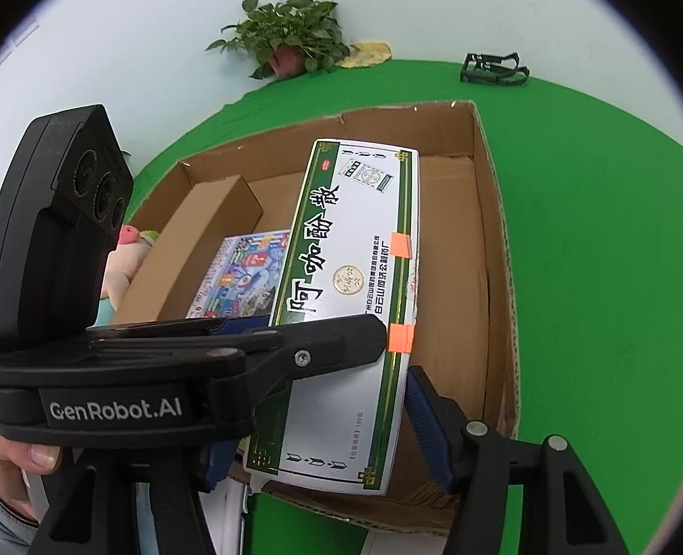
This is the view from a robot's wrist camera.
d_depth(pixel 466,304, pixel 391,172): 5.5 cm.
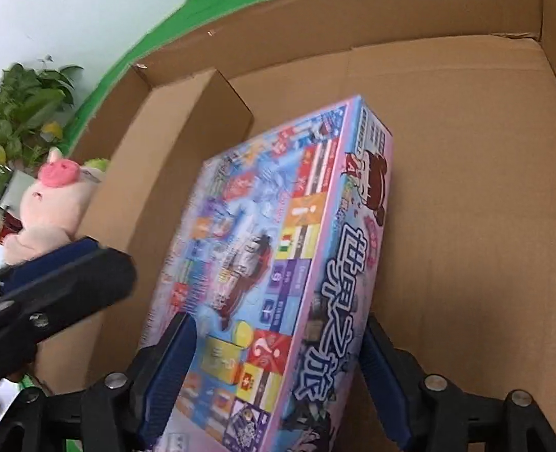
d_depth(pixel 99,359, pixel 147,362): 6.0 cm.
